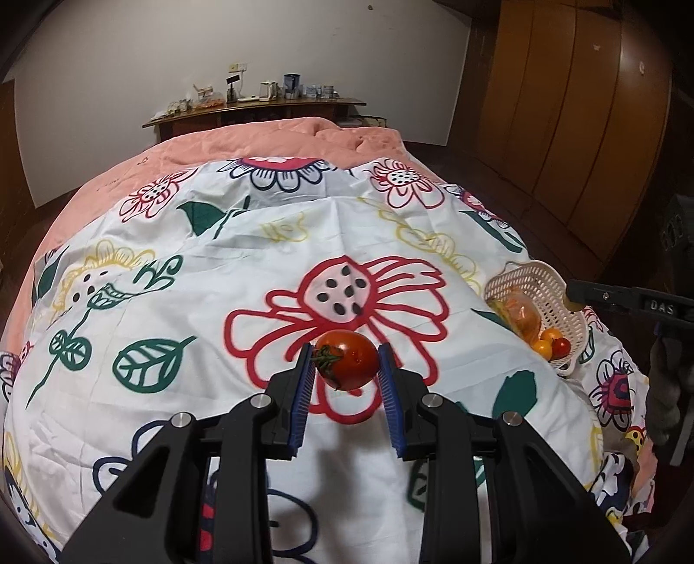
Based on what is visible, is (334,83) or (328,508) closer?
(328,508)

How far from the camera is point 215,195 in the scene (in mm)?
410

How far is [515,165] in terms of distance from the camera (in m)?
1.62

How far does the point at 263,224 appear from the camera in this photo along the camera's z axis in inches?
11.63

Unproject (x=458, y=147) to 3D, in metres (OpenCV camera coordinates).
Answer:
(1.463, -1.763, 2.880)

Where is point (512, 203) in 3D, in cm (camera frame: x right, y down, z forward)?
(135.1, -65.5, 177.3)

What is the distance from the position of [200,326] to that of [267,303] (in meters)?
0.06

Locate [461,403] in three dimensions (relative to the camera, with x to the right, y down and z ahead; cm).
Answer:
(7.9, 8.0, 15.5)

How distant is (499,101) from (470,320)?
2323mm

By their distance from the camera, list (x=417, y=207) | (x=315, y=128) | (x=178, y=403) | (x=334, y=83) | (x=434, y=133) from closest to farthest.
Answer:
(x=178, y=403) → (x=417, y=207) → (x=315, y=128) → (x=334, y=83) → (x=434, y=133)

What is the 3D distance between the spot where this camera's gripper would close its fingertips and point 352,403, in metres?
0.05

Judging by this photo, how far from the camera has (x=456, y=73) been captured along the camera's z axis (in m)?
2.34

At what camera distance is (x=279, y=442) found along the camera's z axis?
0.06 metres

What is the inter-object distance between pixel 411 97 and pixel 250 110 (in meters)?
1.85

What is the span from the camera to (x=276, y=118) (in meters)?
2.02

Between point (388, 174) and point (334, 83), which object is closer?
point (388, 174)

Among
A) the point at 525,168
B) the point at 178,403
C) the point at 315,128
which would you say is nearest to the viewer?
the point at 178,403

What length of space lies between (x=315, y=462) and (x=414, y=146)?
3.55 metres

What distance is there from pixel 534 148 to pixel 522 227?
64.0cm

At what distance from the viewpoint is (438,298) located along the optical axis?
0.767ft

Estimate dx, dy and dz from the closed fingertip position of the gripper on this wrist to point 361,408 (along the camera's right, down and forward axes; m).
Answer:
(0.011, 0.045, 0.029)

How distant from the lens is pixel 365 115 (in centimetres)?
257.3

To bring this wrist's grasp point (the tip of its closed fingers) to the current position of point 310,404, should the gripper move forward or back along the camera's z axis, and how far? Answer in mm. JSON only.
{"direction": "forward", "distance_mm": 29}

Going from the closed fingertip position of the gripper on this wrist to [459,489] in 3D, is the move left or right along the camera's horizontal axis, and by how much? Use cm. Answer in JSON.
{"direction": "right", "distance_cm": 2.6}

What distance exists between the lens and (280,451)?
6.4 cm

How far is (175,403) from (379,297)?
18.6 centimetres

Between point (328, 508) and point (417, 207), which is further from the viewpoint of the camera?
point (417, 207)
